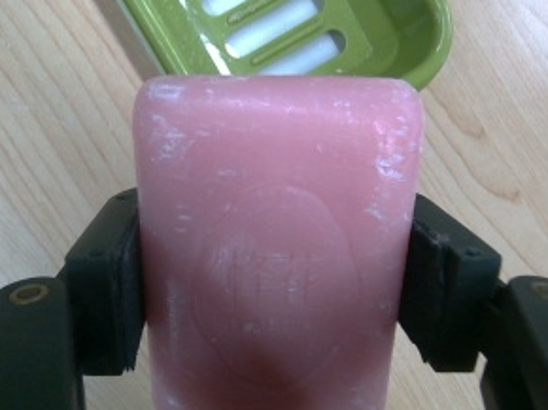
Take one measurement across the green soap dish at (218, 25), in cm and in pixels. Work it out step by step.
True span ≈ 9.5 cm
Edge pixels: (138, 33), (450, 33)
Span in pixels = 450 - 138 = 312 px
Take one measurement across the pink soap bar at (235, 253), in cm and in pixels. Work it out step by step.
True span ≈ 5.0 cm
Edge pixels: (142, 253), (405, 253)
Span in pixels = 405 - 142 = 263 px
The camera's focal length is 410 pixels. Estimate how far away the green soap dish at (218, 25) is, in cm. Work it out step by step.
Depth = focal length · true span / span in pixels = 410 · 9.5 / 312 = 12.5 cm
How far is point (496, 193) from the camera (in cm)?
17.8
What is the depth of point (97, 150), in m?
0.157
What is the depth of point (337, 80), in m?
0.072
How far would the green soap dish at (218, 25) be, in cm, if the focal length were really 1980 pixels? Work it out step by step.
Depth = focal length · true span / span in pixels = 1980 · 9.5 / 312 = 60.3 cm
